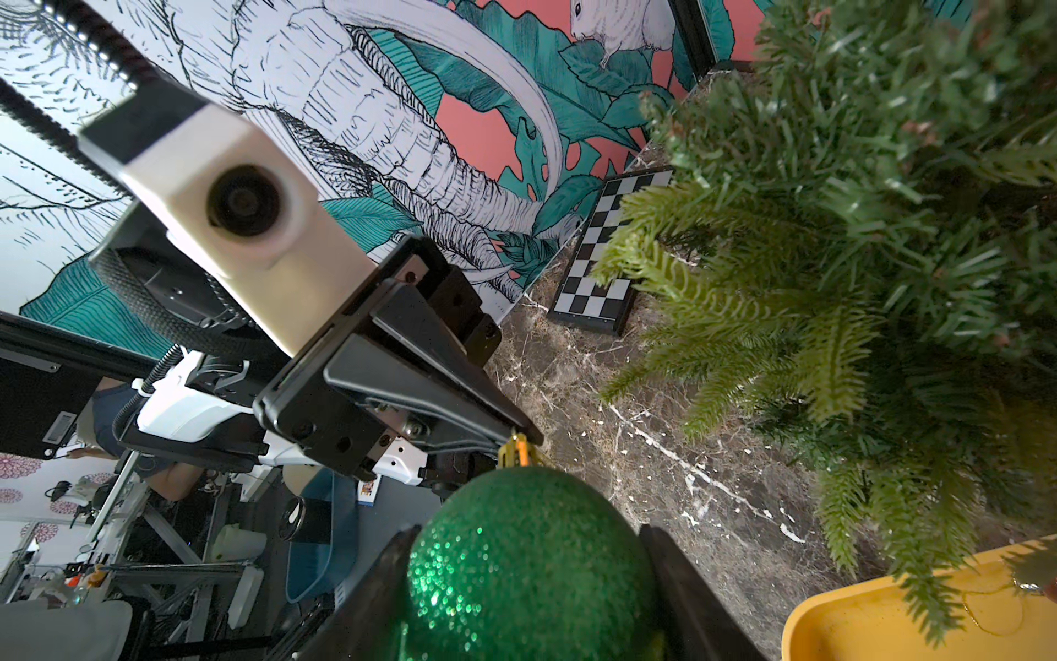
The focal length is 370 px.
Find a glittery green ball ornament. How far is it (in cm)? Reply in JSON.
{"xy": [530, 576], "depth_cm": 6.4}
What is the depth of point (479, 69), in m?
0.57
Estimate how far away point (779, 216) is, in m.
0.15
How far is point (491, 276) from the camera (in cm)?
78.9
